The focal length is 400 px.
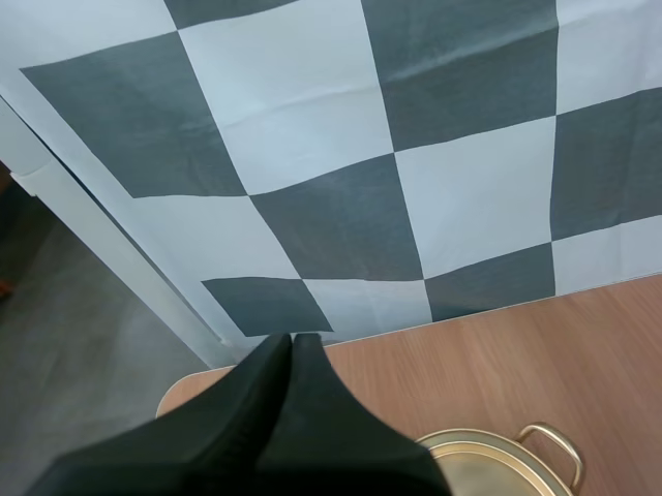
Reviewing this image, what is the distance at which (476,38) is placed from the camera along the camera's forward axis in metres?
0.340

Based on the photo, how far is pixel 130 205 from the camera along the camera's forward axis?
46.2 centimetres

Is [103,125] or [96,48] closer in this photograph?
[96,48]

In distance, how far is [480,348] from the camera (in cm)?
49.0

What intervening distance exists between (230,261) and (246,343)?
197mm

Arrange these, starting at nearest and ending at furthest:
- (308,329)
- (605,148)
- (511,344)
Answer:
1. (605,148)
2. (511,344)
3. (308,329)

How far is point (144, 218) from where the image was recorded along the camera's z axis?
1.555ft

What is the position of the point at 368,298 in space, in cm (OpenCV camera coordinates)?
(4.0, 6.6, 52.6)

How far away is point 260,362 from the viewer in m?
0.098

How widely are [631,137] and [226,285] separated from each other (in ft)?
1.633

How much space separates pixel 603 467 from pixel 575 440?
0.096 ft

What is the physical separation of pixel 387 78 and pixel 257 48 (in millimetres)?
116

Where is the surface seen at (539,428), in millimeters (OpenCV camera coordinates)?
(203, 183, 402)

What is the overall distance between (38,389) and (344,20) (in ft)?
6.363

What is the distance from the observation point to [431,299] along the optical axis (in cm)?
51.0

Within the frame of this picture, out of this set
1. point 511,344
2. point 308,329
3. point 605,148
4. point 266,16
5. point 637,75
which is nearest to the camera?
point 266,16

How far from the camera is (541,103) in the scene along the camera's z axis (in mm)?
374

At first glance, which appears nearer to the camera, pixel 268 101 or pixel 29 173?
pixel 268 101

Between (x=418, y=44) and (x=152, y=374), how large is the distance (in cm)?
154.5

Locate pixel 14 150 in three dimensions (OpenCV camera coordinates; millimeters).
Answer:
(-321, -96, 395)

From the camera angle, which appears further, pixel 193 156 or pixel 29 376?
pixel 29 376

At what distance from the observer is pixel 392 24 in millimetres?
332

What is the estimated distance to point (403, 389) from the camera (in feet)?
1.579
